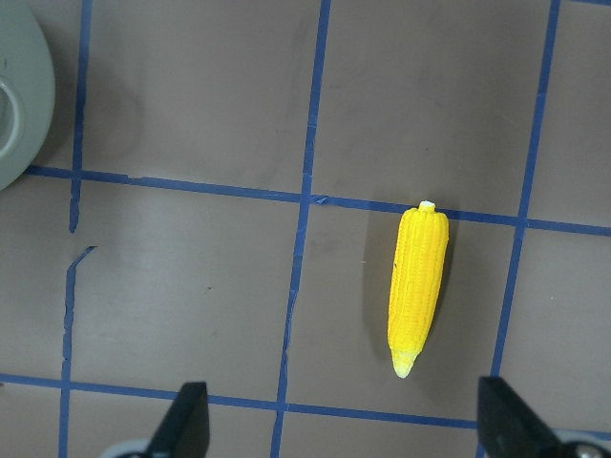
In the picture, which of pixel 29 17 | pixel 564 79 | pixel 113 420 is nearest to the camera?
pixel 29 17

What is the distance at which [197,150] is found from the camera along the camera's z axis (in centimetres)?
46.8

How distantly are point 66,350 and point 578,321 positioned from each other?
574mm

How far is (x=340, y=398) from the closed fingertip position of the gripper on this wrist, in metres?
0.371

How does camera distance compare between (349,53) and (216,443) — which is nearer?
(349,53)

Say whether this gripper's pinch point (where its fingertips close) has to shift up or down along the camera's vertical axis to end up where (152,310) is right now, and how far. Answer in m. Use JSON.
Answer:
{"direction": "down", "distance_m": 0.031}

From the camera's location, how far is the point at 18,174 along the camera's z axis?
0.424 m

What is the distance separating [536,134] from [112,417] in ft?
1.849

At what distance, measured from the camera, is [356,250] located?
48.3 cm

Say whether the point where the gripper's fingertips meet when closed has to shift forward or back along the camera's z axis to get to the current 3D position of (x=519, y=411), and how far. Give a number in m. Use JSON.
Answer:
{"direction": "back", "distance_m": 0.040}

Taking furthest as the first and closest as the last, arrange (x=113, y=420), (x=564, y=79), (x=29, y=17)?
(x=113, y=420) → (x=564, y=79) → (x=29, y=17)

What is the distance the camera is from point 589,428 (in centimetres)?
51.3

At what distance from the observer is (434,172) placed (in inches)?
18.60

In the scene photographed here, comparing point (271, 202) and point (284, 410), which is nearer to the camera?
point (271, 202)

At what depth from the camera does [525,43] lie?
1.495ft

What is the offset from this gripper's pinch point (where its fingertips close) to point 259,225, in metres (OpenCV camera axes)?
(-0.063, -0.063, 0.318)

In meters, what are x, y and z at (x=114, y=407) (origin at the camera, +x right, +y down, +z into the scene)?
(-0.219, 0.202, 0.504)

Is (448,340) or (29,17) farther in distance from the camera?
(448,340)

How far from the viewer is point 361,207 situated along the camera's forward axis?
18.77 inches

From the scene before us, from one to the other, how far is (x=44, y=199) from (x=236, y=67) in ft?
0.816

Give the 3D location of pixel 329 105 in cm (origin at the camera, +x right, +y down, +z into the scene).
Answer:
(2.4, -13.1, 46.3)

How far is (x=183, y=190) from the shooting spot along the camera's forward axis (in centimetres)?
47.3

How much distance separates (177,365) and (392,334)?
0.795 feet

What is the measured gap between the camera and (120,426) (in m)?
0.507

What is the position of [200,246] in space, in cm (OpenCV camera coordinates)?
(-11.5, 1.7, 48.1)

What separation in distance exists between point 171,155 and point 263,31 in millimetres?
160

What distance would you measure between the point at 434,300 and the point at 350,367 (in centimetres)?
12.6
